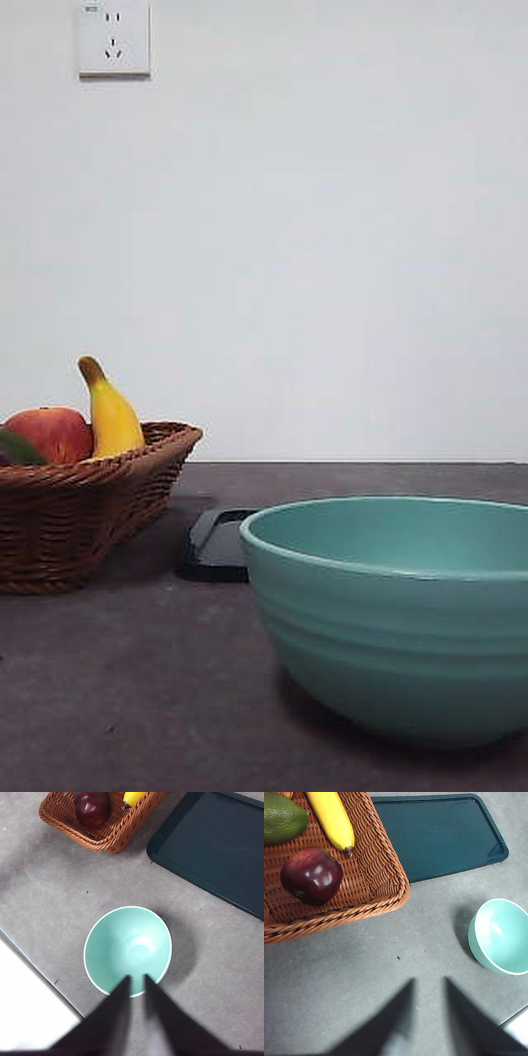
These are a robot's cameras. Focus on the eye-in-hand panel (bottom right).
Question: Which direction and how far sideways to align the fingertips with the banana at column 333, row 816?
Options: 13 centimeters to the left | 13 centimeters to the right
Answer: 13 centimeters to the left

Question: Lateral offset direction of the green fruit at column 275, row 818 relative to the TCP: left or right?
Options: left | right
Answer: left

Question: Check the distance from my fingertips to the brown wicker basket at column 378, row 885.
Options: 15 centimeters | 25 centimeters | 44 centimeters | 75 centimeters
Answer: 25 centimeters

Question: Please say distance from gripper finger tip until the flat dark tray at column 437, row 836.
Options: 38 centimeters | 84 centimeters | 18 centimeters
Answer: 38 centimeters

